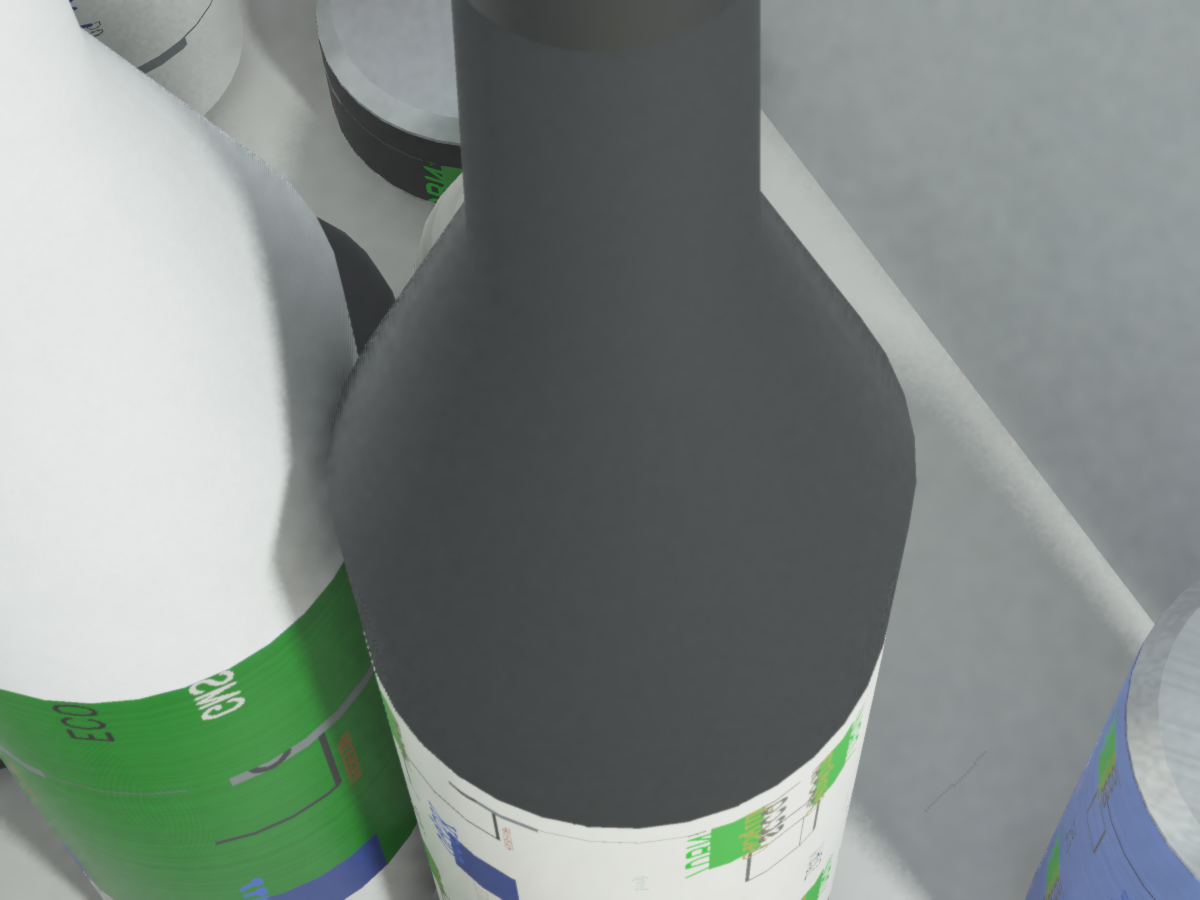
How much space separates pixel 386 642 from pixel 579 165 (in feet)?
0.30

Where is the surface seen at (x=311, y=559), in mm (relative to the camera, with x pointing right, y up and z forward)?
(-40, -15, 303)

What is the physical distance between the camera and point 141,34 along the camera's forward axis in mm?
501

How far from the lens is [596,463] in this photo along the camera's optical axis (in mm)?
239

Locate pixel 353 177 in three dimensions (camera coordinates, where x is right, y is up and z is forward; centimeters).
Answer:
(-6.0, 6.7, 53.4)

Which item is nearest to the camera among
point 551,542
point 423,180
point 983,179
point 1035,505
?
point 551,542

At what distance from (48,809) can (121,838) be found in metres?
0.01

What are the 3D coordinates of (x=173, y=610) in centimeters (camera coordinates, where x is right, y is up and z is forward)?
(-5.6, -2.1, 28.7)

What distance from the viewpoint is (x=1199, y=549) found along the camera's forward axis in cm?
43.6

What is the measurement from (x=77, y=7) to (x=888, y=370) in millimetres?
270

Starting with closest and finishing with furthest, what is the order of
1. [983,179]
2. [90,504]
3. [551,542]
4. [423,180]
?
[551,542], [90,504], [983,179], [423,180]

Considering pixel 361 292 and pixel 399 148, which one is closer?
pixel 361 292

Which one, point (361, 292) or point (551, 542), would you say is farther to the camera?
point (361, 292)

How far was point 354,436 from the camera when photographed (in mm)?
271

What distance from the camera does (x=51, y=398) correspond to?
257mm

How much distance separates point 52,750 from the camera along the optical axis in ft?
1.07

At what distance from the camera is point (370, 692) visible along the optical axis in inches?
13.83

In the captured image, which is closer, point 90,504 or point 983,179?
point 90,504

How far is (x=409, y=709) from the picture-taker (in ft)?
0.96

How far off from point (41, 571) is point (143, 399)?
2.8cm

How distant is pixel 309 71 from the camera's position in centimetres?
55.1

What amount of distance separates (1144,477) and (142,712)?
0.731ft

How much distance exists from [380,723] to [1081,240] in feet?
0.54
